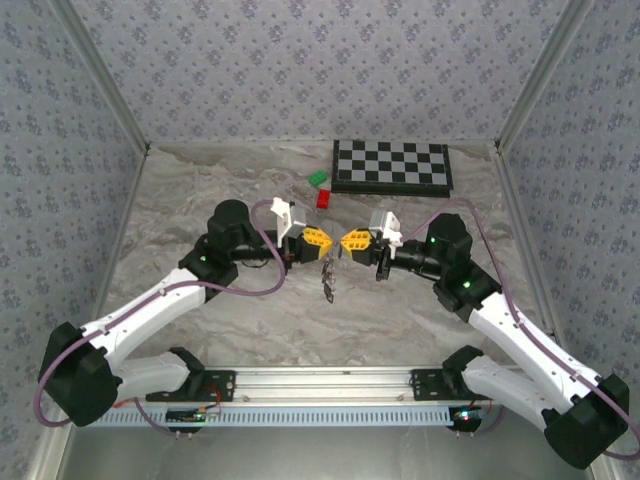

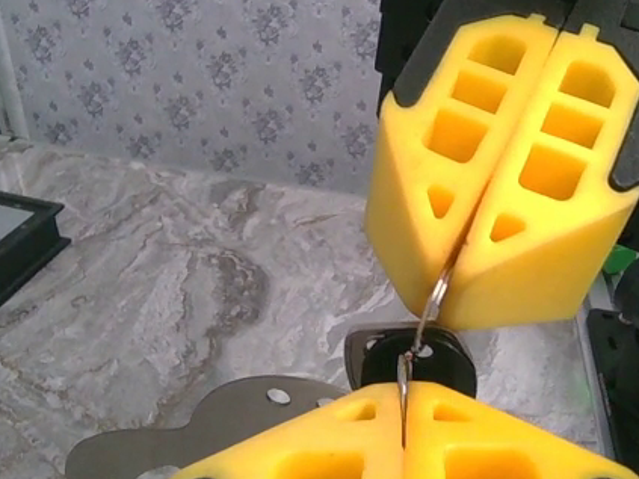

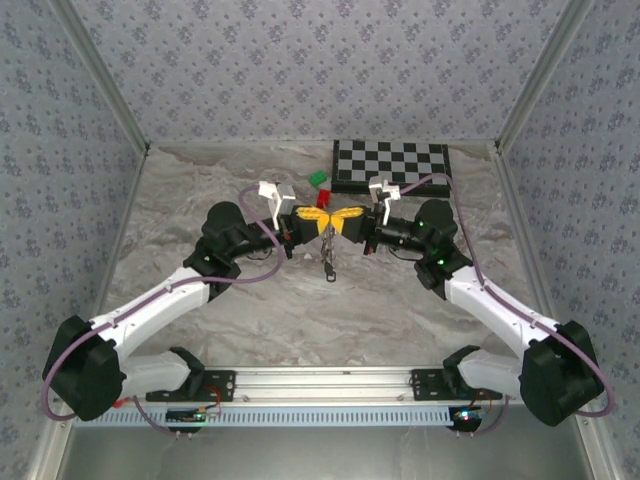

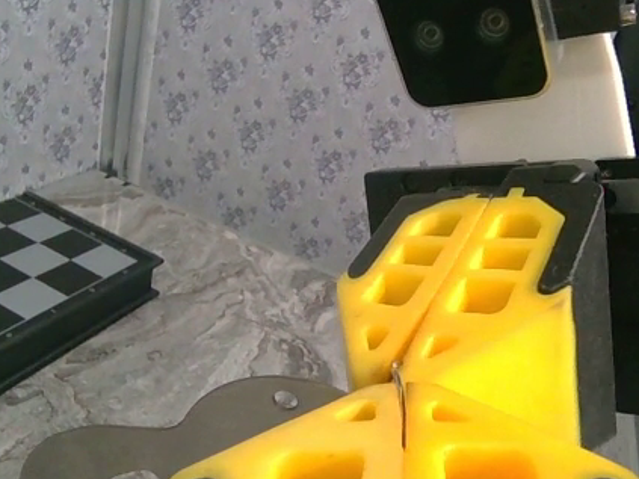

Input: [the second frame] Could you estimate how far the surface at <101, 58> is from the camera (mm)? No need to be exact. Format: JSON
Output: {"answer_mm": 759}
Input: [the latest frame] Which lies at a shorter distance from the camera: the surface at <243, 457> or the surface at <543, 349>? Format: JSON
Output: {"answer": "surface at <243, 457>"}
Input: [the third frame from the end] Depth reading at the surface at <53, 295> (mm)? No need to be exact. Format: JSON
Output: {"answer_mm": 543}
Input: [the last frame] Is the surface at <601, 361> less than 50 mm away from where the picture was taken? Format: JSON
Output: {"answer": false}
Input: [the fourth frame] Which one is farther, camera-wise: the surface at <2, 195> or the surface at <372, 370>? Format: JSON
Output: {"answer": "surface at <2, 195>"}
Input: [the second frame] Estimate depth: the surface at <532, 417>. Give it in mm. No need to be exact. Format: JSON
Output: {"answer_mm": 452}
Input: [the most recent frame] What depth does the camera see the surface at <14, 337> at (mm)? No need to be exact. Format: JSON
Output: {"answer_mm": 482}
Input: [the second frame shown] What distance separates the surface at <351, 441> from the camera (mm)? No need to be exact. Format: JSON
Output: {"answer_mm": 74}
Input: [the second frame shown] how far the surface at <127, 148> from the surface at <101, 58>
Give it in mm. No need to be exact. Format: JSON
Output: {"answer_mm": 125}
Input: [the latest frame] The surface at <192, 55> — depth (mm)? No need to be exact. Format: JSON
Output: {"answer_mm": 792}
